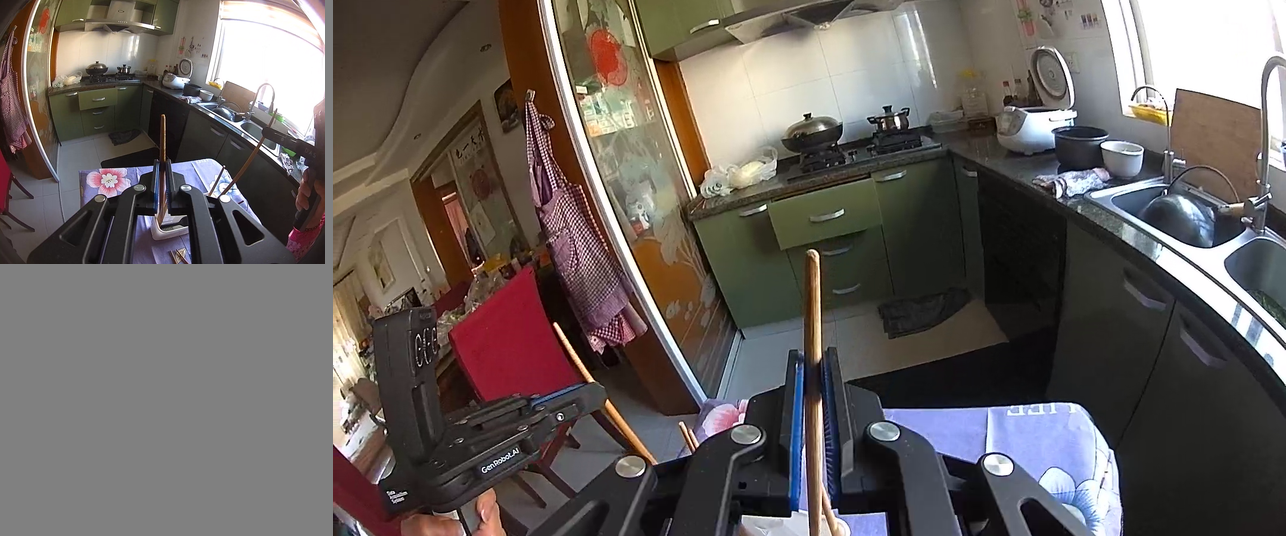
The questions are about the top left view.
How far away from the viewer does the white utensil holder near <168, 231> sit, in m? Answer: The white utensil holder near <168, 231> sits about 0.165 metres away.
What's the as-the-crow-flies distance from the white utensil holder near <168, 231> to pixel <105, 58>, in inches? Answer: Roughly 83.9 inches.
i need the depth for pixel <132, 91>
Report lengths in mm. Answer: Estimated at 1568 millimetres.
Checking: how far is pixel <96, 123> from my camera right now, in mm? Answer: It's 1528 millimetres away.
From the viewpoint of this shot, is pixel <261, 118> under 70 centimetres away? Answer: No.
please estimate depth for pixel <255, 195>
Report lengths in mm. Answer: Approximately 611 millimetres.
